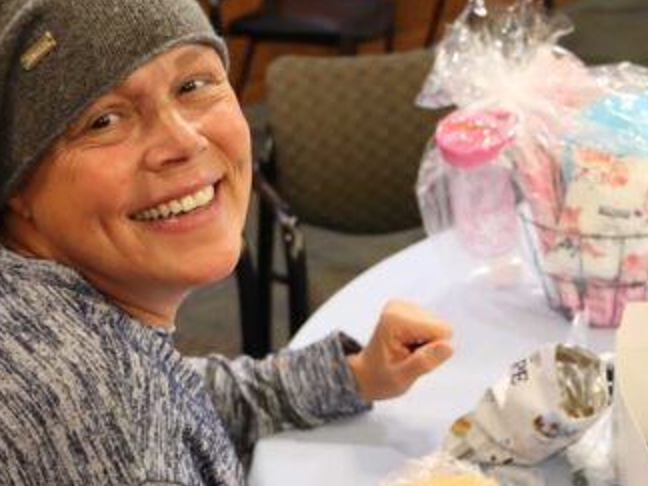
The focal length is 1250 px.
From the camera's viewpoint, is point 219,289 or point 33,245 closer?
point 33,245

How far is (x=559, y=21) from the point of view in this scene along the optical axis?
1.71 metres

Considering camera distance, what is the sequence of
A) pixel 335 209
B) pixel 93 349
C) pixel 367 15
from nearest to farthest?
1. pixel 93 349
2. pixel 335 209
3. pixel 367 15

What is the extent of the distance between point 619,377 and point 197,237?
1.40ft

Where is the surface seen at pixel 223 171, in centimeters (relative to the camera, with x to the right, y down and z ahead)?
(-9, -6, 108)

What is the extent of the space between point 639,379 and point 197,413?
1.49ft

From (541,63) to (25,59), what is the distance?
33.4 inches

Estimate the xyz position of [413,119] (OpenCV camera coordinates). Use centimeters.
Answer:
(18, -25, 255)

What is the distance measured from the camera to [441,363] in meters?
1.37

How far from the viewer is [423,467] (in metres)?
1.24

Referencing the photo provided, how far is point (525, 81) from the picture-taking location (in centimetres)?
159

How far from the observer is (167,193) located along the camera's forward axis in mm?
1014

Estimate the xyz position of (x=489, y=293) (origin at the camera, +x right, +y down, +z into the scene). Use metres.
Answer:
(0.22, 0.07, 1.65)

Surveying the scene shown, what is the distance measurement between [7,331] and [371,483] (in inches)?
18.2

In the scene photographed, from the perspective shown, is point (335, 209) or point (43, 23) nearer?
point (43, 23)

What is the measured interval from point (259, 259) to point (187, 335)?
689 mm

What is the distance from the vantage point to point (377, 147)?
2.55m

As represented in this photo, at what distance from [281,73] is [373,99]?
19 cm

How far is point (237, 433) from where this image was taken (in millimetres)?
1357

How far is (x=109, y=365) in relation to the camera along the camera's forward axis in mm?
916

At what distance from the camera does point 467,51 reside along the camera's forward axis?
1.68 meters

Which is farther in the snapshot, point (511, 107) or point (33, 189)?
point (511, 107)

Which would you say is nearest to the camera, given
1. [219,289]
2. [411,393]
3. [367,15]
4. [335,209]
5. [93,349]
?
[93,349]
